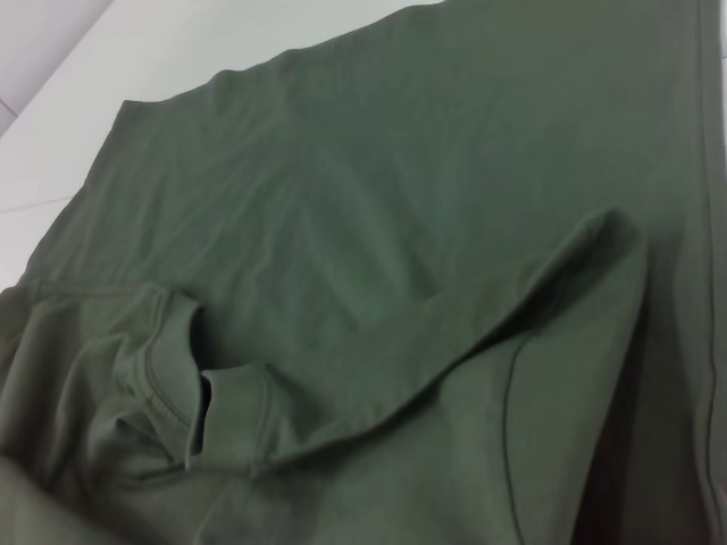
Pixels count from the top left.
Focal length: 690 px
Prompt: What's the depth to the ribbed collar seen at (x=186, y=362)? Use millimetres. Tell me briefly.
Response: Somewhere near 385 mm.

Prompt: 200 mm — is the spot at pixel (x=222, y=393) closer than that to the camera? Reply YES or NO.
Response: NO

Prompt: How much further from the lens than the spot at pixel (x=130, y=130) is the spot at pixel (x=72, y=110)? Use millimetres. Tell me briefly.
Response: 154 mm more distance.

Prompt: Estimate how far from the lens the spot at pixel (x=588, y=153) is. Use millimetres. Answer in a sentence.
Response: It's roughly 338 mm from the lens.

